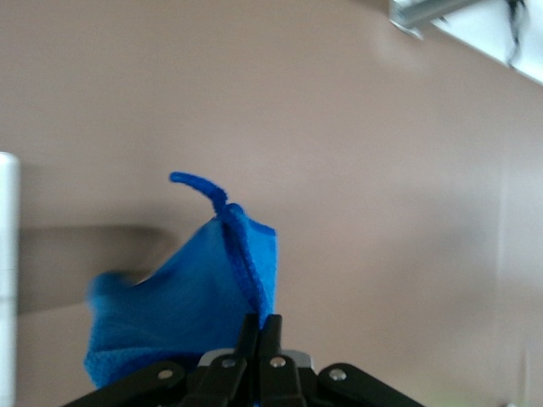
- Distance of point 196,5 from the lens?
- About 0.43 m
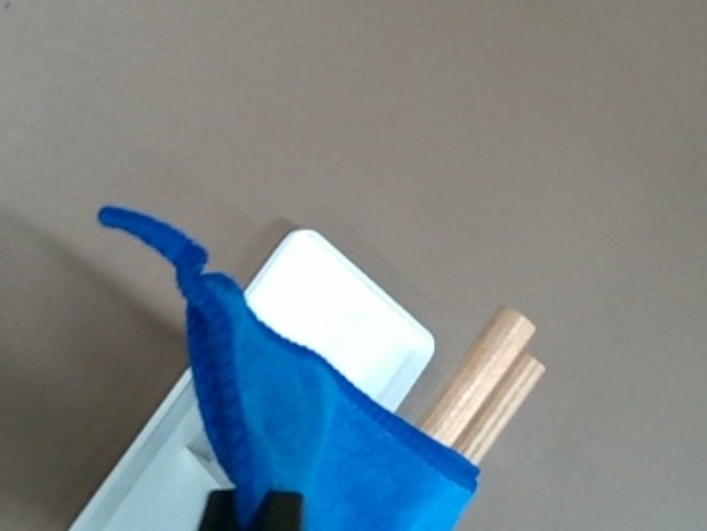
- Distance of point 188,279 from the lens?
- About 0.16 m
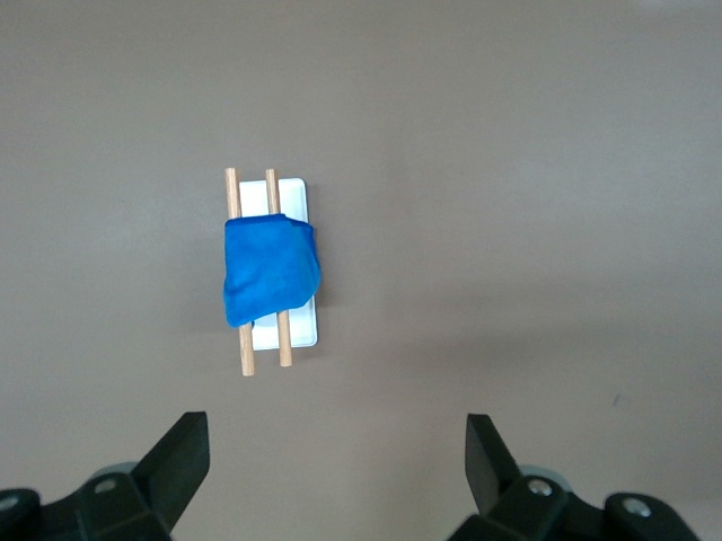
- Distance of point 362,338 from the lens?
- About 0.64 m
